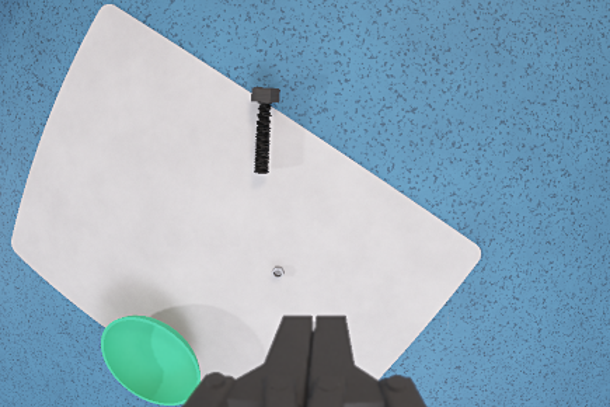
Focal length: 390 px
Euclidean distance, fingertips → the bolt at <264, 127>? 196 mm
The bowl at <150, 359> — how much sideways and how much up or down to line up? 186 mm to the left / 175 mm down
Aligning with the point at <586, 385>. Lateral correction? Vertical correction? 299 mm to the right / 246 mm down
How much lateral travel brings the tool tip in line with the point at <314, 312>? 16 mm to the left
